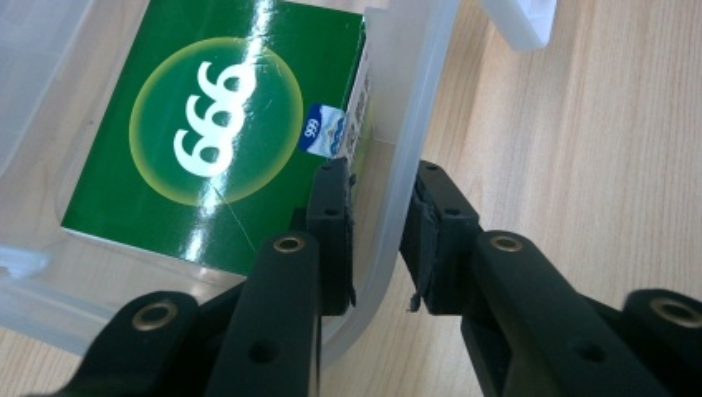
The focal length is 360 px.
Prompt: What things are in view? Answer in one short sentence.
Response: A green box in a translucent plastic bin, black gripper jaws, part of another pale plastic item and a light wood-grain surface are in view.

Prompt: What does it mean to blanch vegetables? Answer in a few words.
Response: Boil briefly, then cool in ice water

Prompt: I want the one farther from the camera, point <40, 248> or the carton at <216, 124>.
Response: point <40, 248>

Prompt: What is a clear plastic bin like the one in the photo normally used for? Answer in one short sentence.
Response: It is normally used for storing and organizing things.

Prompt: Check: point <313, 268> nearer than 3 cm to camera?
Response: no

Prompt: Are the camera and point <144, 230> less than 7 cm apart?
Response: no

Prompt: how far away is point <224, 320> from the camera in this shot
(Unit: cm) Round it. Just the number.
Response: 7

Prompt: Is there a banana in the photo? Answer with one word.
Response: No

